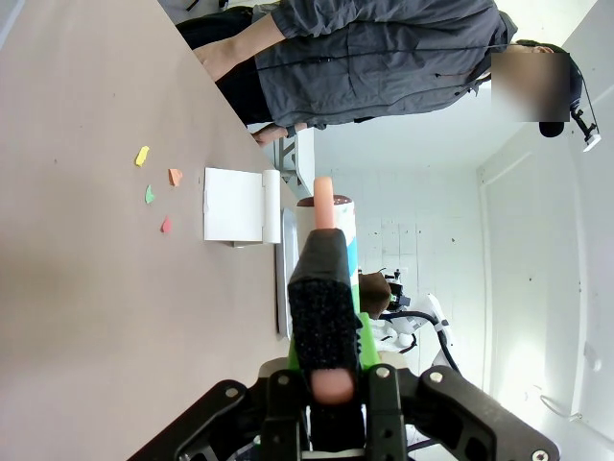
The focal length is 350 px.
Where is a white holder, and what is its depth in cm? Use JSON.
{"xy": [242, 204], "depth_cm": 48.7}
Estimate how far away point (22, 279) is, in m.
0.165
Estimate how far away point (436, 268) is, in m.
3.971
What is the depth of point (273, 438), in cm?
8.4
